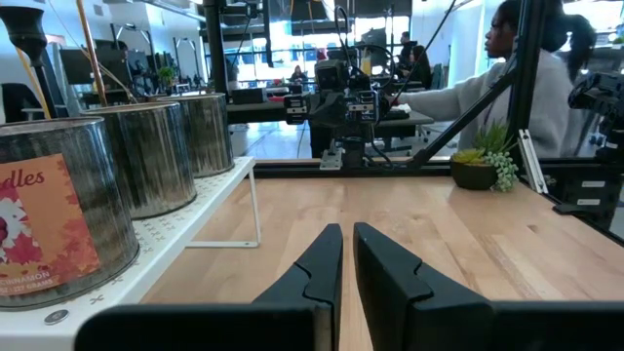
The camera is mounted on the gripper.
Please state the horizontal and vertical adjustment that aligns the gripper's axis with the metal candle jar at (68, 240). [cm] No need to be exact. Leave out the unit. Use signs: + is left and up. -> (14, -3)
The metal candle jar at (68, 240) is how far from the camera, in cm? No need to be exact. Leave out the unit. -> 16
